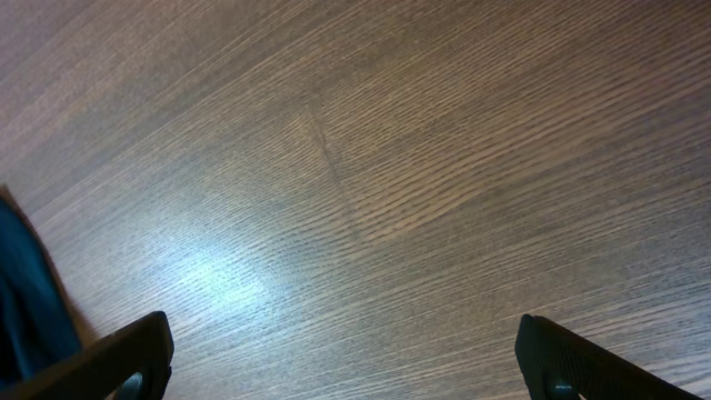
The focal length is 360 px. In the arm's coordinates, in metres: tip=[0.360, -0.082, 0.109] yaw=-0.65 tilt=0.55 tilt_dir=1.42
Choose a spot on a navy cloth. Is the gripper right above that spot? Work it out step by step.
Navy cloth: pixel (38, 333)
Where the gripper would land: (411, 269)
Gap right in the image ≈ -0.316 m
Gap up in the image ≈ -0.072 m
Image right, in the arm's axes = (cos(yaw), sin(yaw)) = (cos(-0.65), sin(-0.65)) = (0.796, -0.605)
Image up, in the arm's axes = (-sin(yaw), cos(yaw)) = (0.605, 0.796)
Move = gap right · image right + gap up · image up = -0.316 · (0.796, -0.605) + (-0.072) · (0.605, 0.796) = (-0.295, 0.134) m
Goal = tip + move = (0.360, -0.082) + (-0.295, 0.134) = (0.065, 0.052) m
Length of the move = √((-0.295)² + 0.134²) = 0.324 m
Lined up (within 0.02 m)? 0.324 ≥ 0.02, so no
